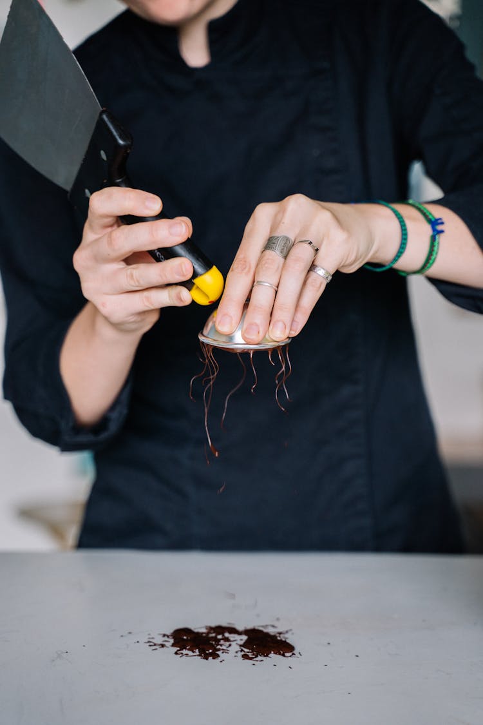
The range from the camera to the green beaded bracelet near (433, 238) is 92.2cm.
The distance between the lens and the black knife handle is 85.7cm.
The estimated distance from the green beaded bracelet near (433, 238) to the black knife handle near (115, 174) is 27.7cm.
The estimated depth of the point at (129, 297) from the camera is 88.1cm.
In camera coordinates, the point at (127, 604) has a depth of 90.7cm.
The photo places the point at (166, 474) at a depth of 110.1cm.
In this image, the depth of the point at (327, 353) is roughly 108.7cm.
